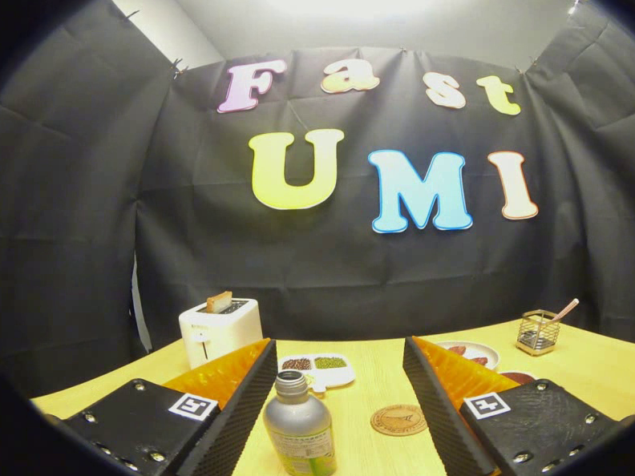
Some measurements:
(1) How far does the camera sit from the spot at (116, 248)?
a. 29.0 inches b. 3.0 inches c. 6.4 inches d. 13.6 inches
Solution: a.
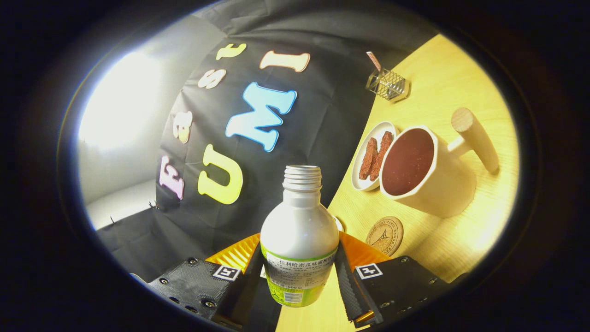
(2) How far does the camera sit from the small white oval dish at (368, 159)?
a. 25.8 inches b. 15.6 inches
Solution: b.
